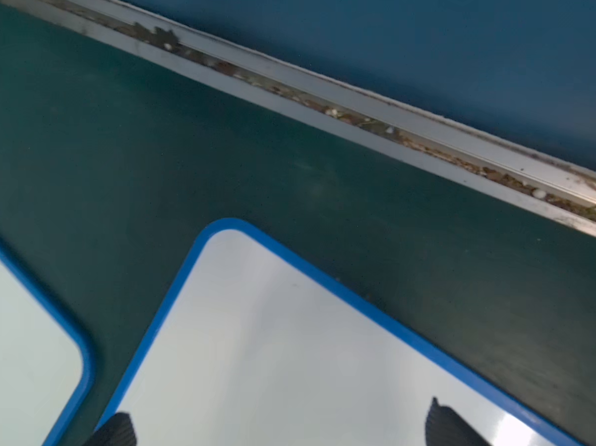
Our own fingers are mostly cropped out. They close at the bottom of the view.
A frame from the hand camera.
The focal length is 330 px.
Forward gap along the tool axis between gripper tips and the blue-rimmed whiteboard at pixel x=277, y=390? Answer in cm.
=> Approximately 5.6 cm.
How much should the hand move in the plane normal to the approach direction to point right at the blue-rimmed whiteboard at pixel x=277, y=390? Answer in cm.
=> 0.2 cm to the right, then 4.6 cm down.
